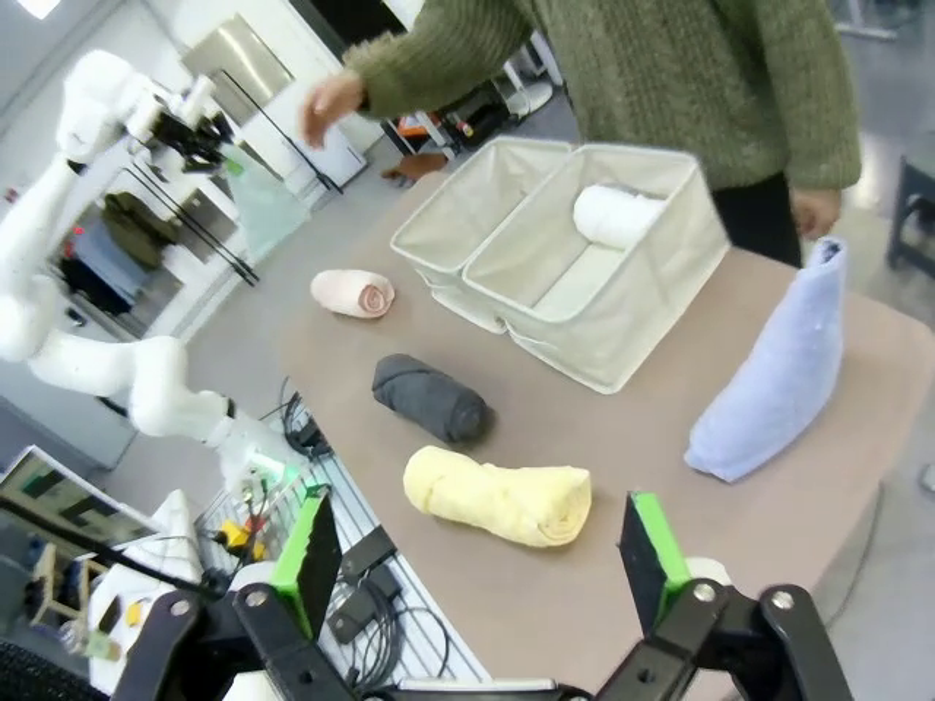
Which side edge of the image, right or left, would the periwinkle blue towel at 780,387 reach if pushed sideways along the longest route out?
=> left
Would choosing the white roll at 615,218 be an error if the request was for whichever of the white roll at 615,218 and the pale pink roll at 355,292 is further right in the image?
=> no
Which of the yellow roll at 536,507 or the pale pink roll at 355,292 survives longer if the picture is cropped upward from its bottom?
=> the pale pink roll
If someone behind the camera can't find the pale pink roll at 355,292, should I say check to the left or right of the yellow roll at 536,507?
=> left
